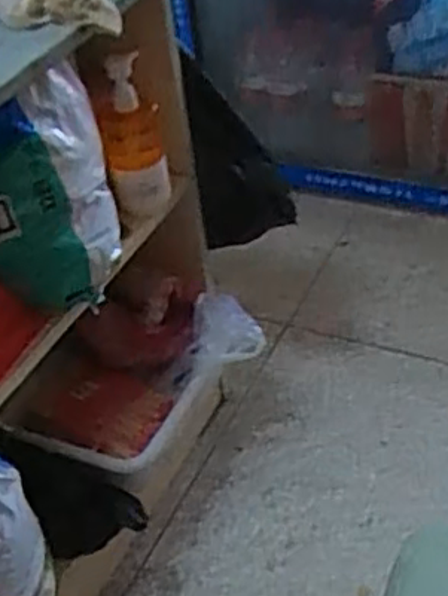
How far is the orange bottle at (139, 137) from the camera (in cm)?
111.1
